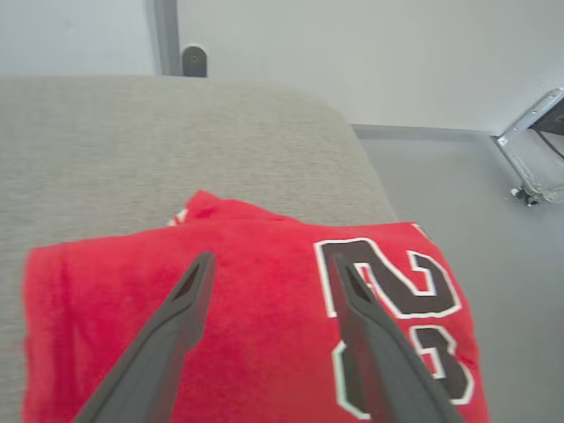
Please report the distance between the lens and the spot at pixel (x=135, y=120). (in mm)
Roughly 265 mm.
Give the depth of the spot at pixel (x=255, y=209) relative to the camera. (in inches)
Close to 9 in.
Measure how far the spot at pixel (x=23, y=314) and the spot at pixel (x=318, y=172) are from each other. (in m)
roughly 0.24 m
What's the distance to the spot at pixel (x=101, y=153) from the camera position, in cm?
About 23 cm.
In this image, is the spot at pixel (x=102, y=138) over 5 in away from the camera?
yes
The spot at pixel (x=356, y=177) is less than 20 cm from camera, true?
no
